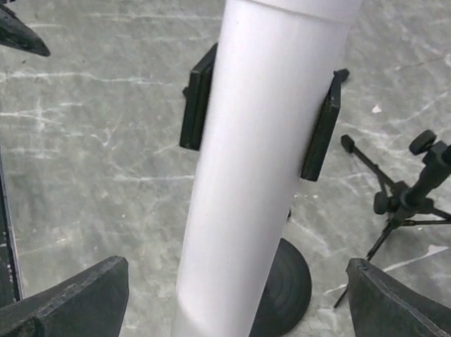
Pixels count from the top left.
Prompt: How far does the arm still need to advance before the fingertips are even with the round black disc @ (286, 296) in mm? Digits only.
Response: 128

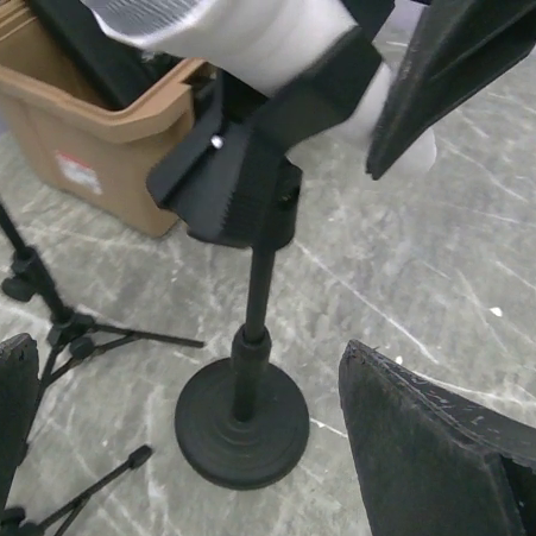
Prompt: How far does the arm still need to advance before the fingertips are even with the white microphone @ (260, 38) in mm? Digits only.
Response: 56

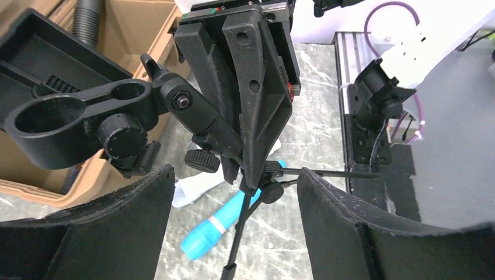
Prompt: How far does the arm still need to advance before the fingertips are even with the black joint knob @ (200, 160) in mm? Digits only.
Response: 7

